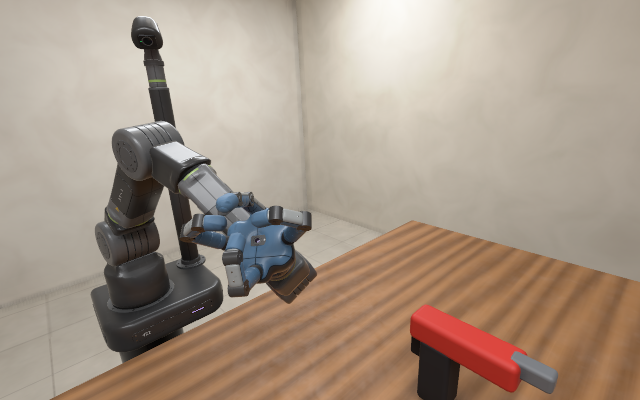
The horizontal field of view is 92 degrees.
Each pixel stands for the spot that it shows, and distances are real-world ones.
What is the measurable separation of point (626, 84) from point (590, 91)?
149 millimetres

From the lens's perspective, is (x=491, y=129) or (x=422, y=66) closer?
(x=491, y=129)

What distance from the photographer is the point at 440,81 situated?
2.41 meters

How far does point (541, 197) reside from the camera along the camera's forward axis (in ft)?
6.87

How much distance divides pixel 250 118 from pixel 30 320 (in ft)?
7.87

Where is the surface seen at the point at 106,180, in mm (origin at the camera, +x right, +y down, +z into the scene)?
(-1748, -160, 2529)

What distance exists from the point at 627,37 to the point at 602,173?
732 millimetres

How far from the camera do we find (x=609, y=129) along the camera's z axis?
5.799 feet

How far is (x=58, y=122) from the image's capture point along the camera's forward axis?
7.420 feet

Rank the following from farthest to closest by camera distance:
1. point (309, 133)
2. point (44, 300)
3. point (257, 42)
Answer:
1. point (309, 133)
2. point (257, 42)
3. point (44, 300)

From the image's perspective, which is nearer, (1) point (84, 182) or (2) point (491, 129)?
(2) point (491, 129)

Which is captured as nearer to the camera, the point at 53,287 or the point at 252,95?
the point at 53,287

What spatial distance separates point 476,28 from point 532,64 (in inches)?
18.15

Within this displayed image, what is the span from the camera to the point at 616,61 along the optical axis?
1.69m

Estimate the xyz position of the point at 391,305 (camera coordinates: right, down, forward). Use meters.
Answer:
(0.192, 0.283, 0.829)

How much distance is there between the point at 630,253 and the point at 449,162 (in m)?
1.21

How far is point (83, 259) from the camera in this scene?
8.294 feet

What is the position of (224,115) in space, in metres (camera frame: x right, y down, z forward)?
(-0.955, -0.845, 3.087)

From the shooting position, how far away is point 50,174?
228.8 cm

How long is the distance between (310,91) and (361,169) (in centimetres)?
111.0

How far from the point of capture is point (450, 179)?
2539 mm

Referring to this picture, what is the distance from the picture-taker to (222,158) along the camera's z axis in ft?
10.37

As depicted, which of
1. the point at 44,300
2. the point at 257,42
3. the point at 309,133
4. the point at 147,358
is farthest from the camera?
the point at 309,133
